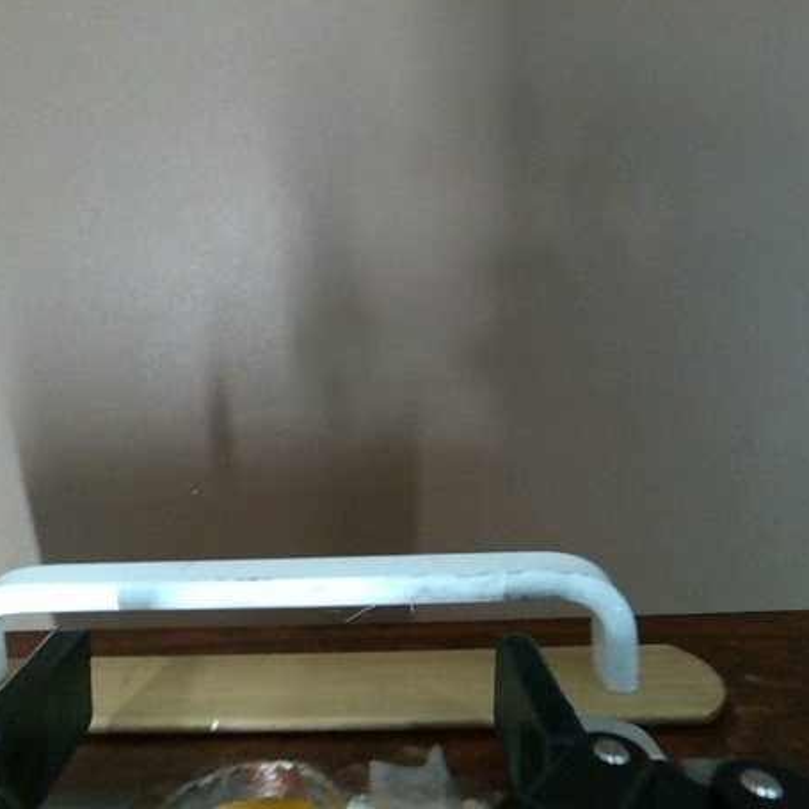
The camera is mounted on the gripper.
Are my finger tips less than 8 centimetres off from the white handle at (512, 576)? yep
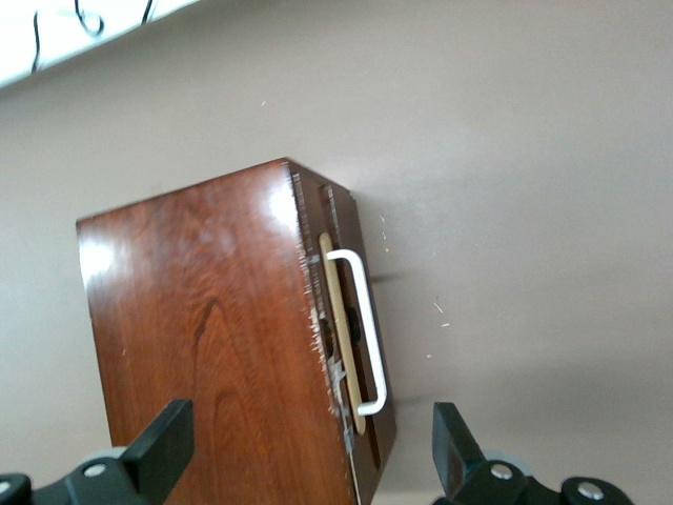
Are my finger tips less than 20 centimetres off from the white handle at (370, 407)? nope
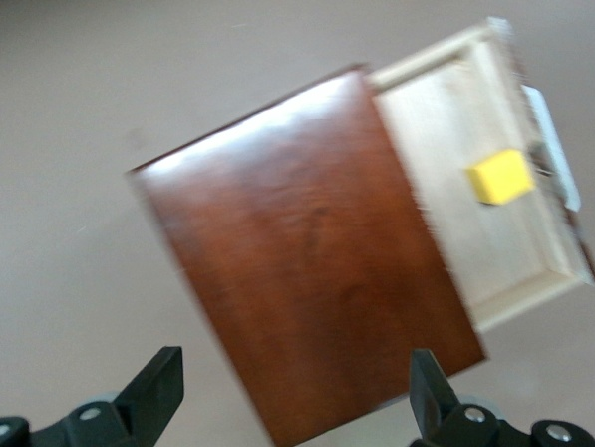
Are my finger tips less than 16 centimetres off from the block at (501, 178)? nope
